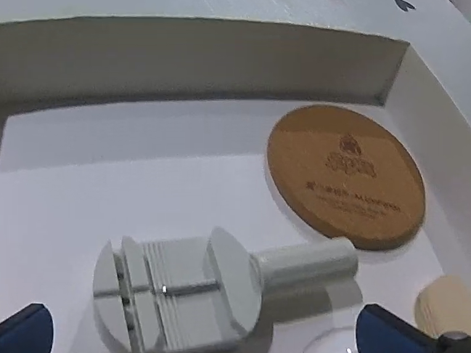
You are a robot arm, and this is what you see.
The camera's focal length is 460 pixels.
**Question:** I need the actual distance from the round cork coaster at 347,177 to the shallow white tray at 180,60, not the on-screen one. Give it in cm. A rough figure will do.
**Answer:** 11 cm

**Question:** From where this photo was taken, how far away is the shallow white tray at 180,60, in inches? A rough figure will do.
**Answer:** 10 in

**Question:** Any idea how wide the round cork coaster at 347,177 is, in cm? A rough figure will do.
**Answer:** 10 cm

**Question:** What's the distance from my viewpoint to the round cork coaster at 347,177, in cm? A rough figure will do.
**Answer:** 24 cm

